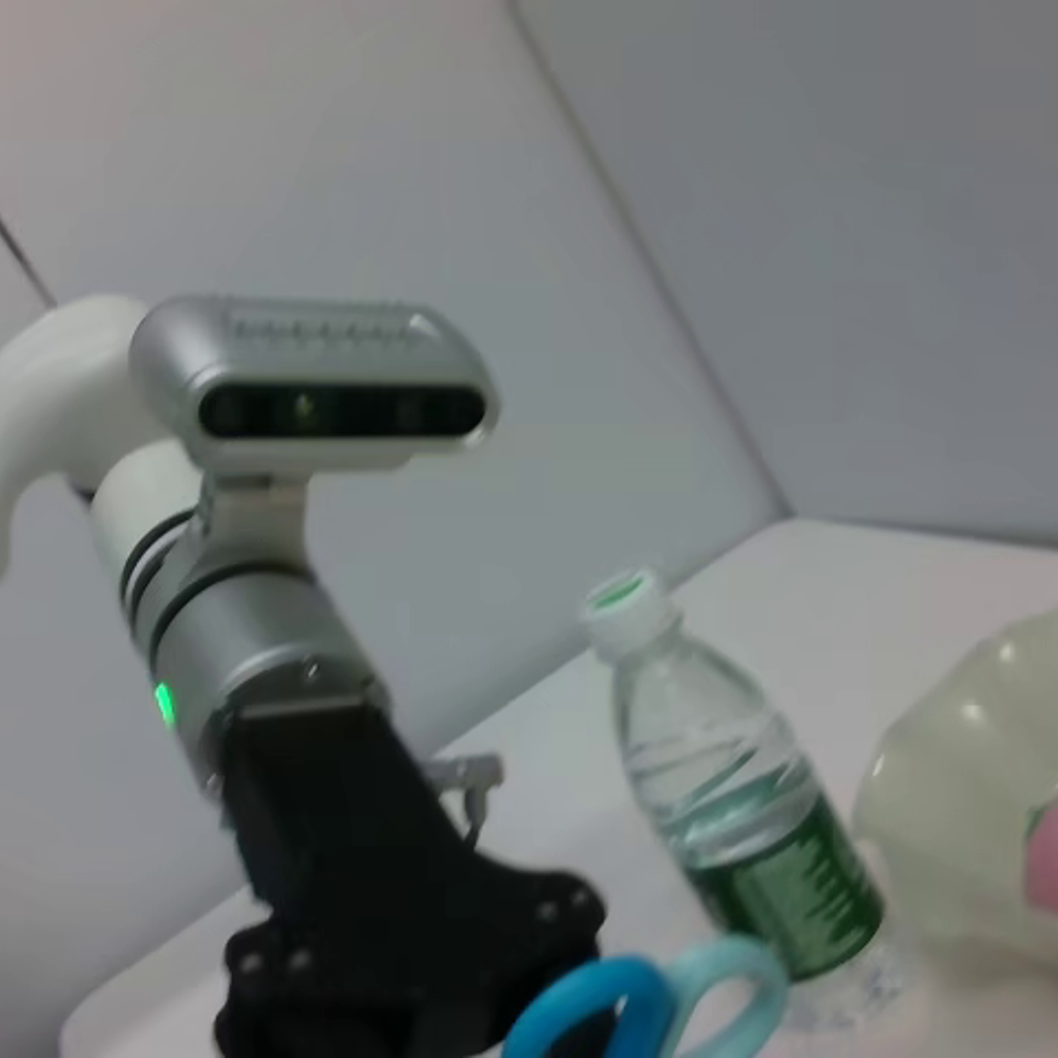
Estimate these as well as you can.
End to end, the bottle spans about 17.9 cm.
Measured from the camera, the bottle is 45.3 cm away.
The estimated width of the bottle is 5.6 cm.
